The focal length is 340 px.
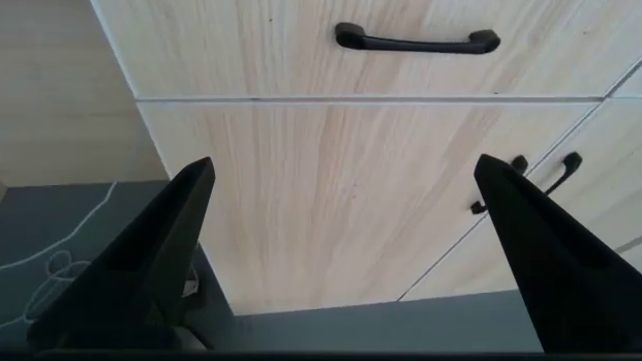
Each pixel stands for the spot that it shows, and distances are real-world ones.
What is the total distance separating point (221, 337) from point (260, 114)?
0.810 m

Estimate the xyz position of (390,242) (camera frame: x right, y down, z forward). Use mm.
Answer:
(140, 124, 671)

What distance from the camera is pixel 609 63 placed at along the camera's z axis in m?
0.364

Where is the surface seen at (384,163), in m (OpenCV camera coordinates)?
(0.082, -0.021, 0.430)

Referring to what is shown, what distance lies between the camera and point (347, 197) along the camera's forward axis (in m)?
0.488

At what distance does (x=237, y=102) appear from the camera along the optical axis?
30.1 centimetres

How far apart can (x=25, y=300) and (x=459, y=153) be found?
113.5cm

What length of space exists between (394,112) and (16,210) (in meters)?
1.195

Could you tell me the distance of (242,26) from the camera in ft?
0.790

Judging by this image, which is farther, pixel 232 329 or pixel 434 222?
pixel 232 329

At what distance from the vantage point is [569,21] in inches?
11.80

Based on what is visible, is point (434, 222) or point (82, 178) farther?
point (82, 178)

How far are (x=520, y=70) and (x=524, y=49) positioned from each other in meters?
0.029

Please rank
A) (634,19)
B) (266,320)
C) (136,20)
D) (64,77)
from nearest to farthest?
(136,20) → (634,19) → (64,77) → (266,320)

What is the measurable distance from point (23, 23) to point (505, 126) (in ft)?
2.949

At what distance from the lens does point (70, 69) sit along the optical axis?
0.767 m

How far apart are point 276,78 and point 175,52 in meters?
0.079

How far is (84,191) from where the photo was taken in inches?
41.77

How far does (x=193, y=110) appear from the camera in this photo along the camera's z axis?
0.298m

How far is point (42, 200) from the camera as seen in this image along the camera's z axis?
3.389 feet

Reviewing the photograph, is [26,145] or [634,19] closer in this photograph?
[634,19]

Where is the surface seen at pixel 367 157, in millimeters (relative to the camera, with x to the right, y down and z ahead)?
(58, -28, 411)

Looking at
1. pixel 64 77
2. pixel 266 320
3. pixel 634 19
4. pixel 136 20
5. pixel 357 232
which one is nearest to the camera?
pixel 136 20
